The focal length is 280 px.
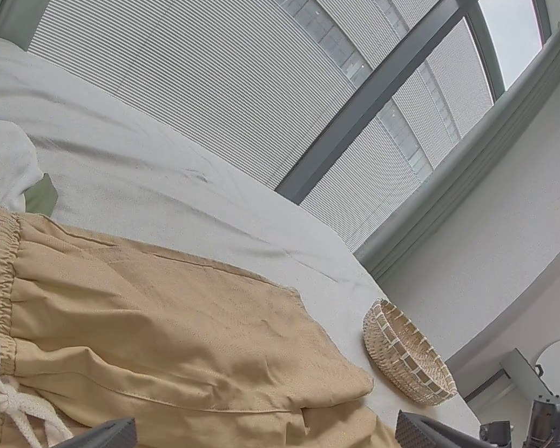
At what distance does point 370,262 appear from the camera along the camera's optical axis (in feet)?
6.10

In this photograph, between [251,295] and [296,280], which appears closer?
[251,295]

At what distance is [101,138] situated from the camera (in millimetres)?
479

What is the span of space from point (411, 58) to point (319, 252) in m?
1.13

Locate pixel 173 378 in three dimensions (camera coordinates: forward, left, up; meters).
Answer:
(0.149, 0.067, -0.095)

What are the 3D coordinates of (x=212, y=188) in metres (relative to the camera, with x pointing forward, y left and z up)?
(0.687, 0.165, 0.090)

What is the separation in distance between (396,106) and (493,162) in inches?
39.71

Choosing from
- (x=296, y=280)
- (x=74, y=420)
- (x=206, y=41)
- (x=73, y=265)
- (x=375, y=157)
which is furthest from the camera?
(x=375, y=157)

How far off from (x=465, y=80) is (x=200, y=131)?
159.9cm

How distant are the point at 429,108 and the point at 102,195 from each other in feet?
5.70

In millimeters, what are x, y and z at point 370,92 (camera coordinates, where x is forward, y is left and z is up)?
(1374, -458, 678)

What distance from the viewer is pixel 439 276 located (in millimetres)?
1794

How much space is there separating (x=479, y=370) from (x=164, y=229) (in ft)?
8.32

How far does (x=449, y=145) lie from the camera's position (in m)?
1.72

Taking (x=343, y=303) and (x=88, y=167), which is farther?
(x=343, y=303)

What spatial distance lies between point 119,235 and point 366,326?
1.585ft

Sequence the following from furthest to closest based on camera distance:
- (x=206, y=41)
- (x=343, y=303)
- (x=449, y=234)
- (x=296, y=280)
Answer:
(x=449, y=234) → (x=206, y=41) → (x=343, y=303) → (x=296, y=280)

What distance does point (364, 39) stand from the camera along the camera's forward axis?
1.27 m

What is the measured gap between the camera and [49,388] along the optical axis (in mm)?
105

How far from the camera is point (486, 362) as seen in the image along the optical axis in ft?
5.83

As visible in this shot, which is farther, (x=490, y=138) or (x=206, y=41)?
(x=490, y=138)

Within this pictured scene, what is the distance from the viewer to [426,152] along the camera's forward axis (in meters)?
1.68

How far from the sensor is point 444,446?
2.24 inches
